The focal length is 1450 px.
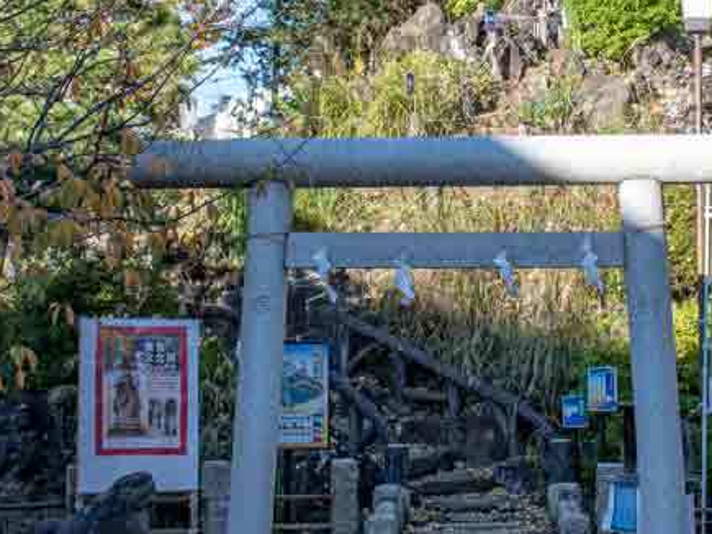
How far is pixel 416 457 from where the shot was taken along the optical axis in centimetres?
1633

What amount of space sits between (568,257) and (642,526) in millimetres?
1855

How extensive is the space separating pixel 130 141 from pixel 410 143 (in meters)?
2.70

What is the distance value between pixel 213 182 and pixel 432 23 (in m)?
14.7

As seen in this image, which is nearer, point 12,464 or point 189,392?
point 189,392

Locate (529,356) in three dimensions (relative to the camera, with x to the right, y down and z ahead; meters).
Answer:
(2.02, 1.04, 16.88)

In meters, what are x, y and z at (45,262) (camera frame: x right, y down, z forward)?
(-3.34, -0.05, 16.00)

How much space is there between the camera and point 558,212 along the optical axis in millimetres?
18637

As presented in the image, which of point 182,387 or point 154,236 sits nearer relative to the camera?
point 154,236

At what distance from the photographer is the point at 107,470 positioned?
11.4 metres

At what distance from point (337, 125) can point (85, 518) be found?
42.0ft

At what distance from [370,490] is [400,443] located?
6.31 ft

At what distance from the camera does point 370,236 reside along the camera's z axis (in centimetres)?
995

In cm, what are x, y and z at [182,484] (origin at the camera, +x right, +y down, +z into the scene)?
(-133, 166, 1141)

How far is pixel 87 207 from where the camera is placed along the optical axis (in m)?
7.51

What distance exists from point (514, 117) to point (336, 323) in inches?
231

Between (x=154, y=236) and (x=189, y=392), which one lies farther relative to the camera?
(x=189, y=392)

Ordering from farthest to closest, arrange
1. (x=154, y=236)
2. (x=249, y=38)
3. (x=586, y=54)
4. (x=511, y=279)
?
(x=586, y=54) > (x=249, y=38) > (x=511, y=279) > (x=154, y=236)

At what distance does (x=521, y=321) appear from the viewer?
1704 centimetres

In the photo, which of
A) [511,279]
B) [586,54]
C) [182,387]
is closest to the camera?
[511,279]

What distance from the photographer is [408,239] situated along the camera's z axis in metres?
9.92

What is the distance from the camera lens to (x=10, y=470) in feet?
49.1

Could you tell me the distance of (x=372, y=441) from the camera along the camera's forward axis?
637 inches
